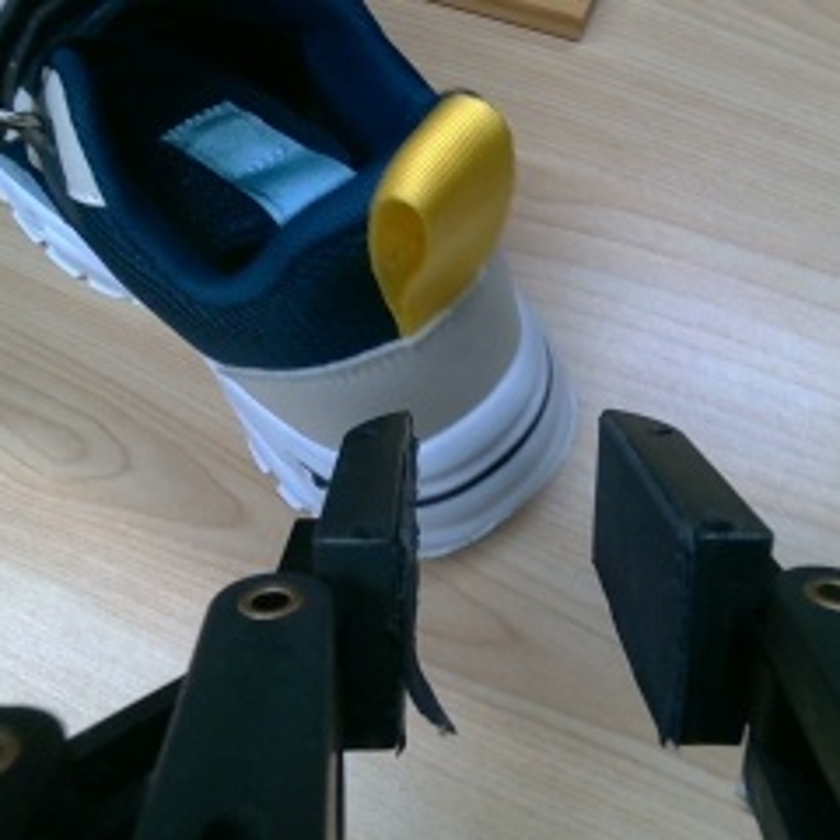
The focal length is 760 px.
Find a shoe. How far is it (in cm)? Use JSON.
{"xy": [239, 169], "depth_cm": 16.9}
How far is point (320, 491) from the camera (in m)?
0.18
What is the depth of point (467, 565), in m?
0.20
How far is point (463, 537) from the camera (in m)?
0.18
